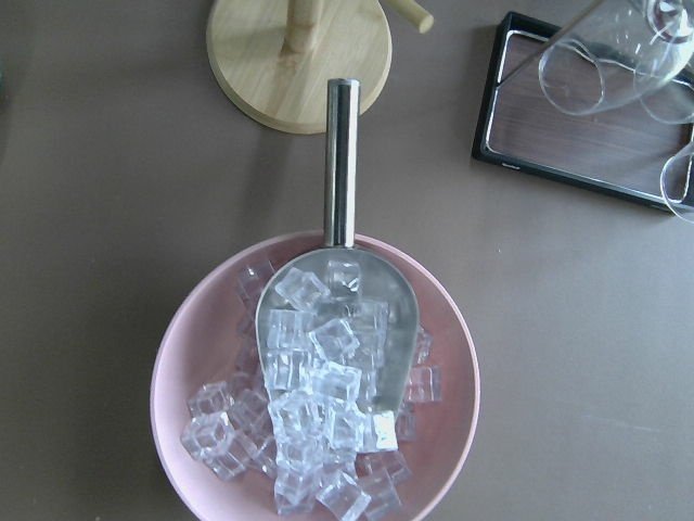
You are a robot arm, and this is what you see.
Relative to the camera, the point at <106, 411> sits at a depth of 367 mm.
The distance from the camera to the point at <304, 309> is 304 mm.
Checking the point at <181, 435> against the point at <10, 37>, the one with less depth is the point at <181, 435>.
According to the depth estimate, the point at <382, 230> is 411 mm from the camera.
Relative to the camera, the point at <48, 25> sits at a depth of 383 mm.
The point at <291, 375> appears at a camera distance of 299 mm.
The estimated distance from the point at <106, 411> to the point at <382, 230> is 249 mm.
